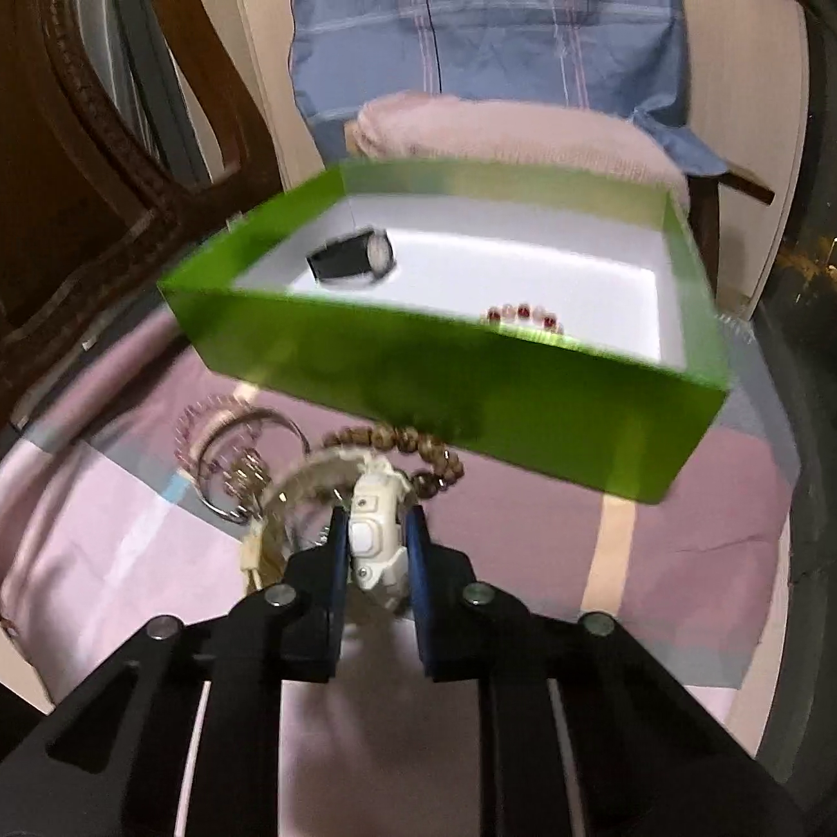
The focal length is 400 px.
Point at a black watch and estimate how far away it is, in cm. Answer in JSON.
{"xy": [352, 258], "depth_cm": 26.9}
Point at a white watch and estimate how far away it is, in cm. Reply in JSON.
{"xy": [378, 528], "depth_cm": 11.0}
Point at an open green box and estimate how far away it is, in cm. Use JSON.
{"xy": [515, 400], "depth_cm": 13.4}
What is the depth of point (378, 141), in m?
0.350
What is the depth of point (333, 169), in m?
0.294
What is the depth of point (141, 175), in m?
0.208
